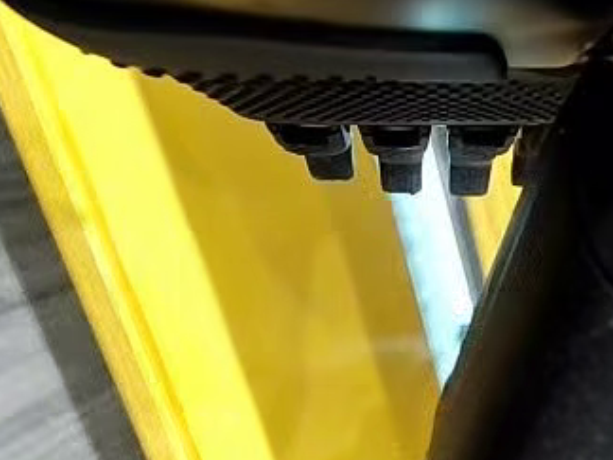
- Give me the range from the camera to point (69, 370). Answer in cm.
- approx. 71.6 cm
- How far back from the lens is point (547, 141)? Answer in cm.
- approx. 6.7 cm
- Identify whichever of point (315, 59) and point (504, 146) lies farther from the camera.
- point (504, 146)
- I want to know how far point (315, 59) is from point (504, 146). Answer in cm.
- approx. 8.1 cm
- For point (602, 332) and point (402, 144), which is farther from the camera?
- point (402, 144)
